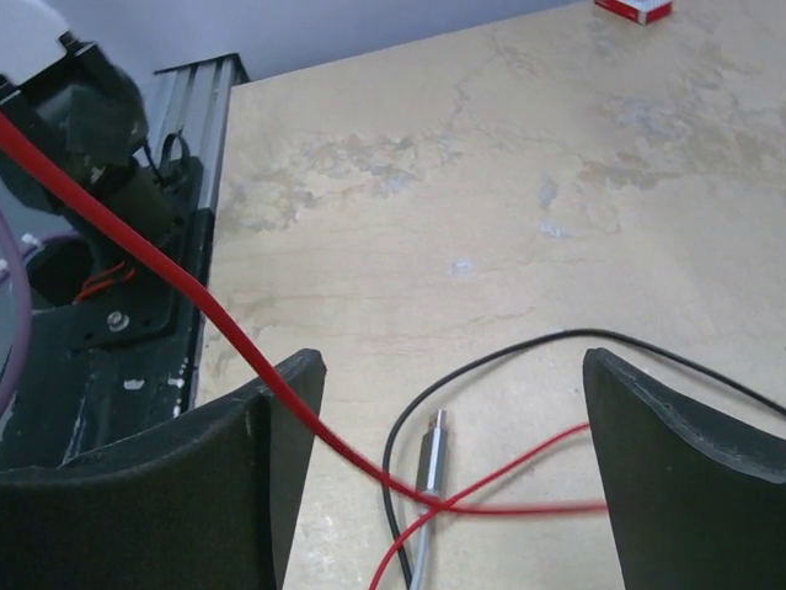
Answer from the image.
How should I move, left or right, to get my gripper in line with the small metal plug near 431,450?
Left
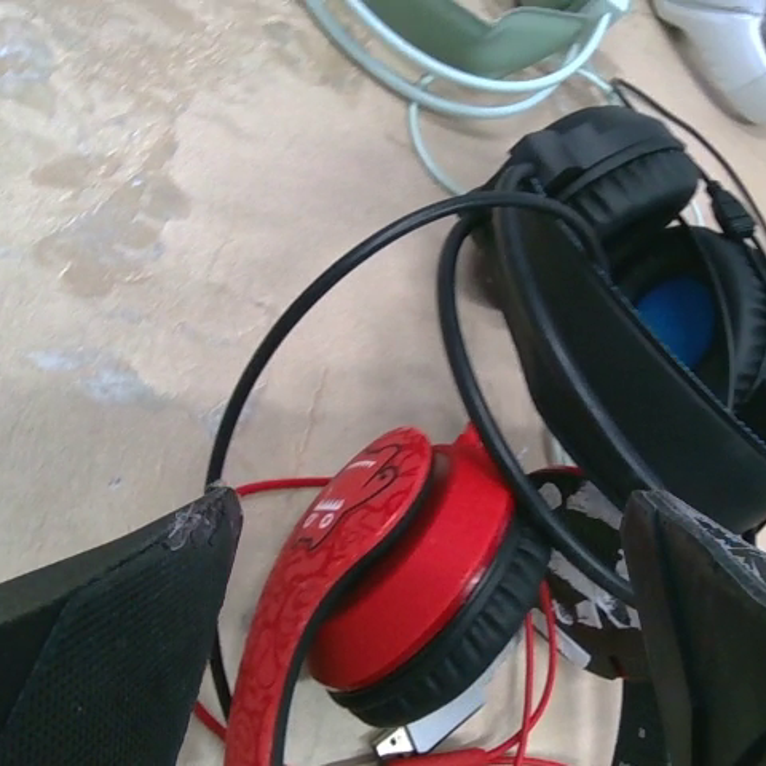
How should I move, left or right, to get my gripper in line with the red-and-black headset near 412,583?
Left
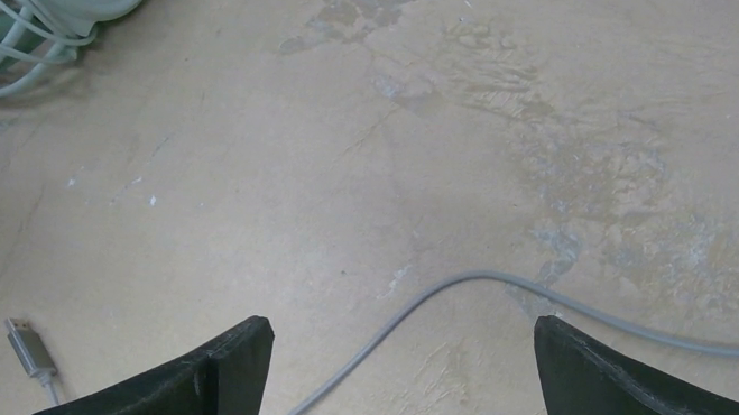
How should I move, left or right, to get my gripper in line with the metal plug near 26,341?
Left
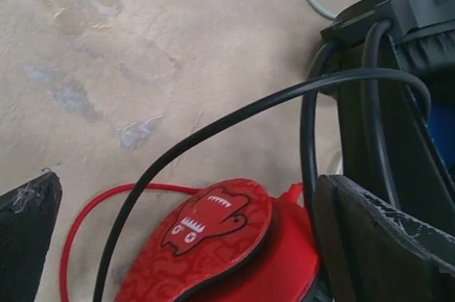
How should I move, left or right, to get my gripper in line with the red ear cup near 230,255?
Right
